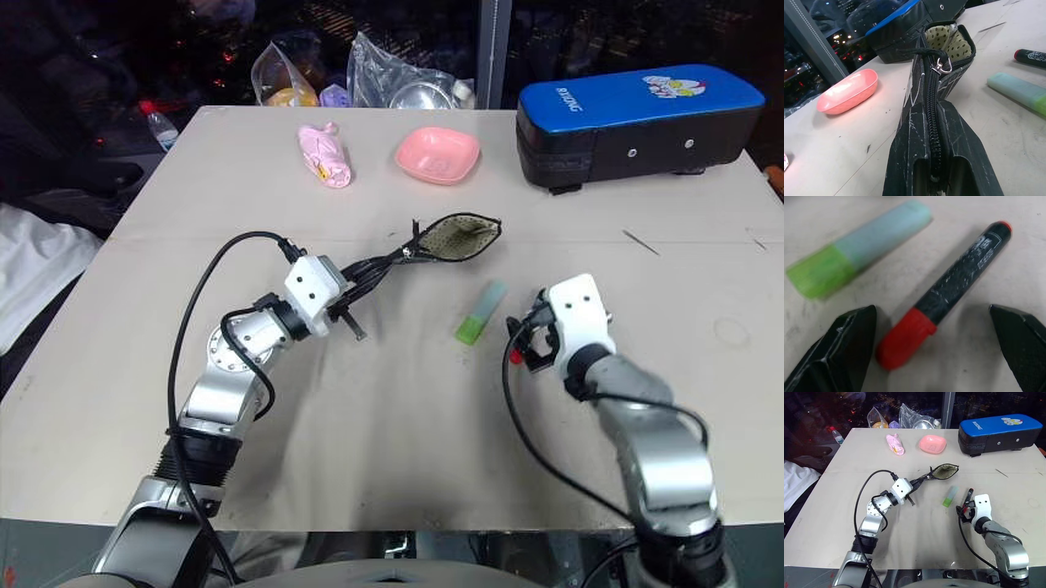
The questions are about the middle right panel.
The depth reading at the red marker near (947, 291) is 9 cm.
